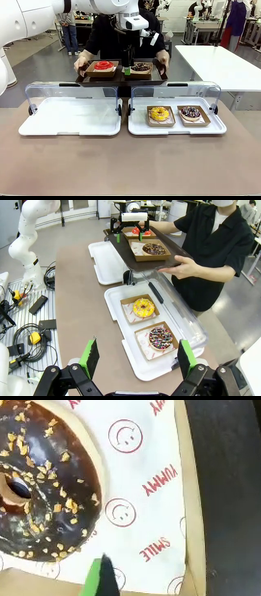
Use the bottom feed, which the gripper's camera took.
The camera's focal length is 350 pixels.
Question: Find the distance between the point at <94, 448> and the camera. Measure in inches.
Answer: 6.3 inches

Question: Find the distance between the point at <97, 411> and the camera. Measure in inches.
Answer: 6.2 inches

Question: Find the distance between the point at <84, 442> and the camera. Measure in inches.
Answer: 6.1 inches

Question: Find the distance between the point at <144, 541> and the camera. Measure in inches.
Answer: 7.0 inches

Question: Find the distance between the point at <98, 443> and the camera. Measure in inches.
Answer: 6.3 inches

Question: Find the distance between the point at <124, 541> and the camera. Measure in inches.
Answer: 7.1 inches

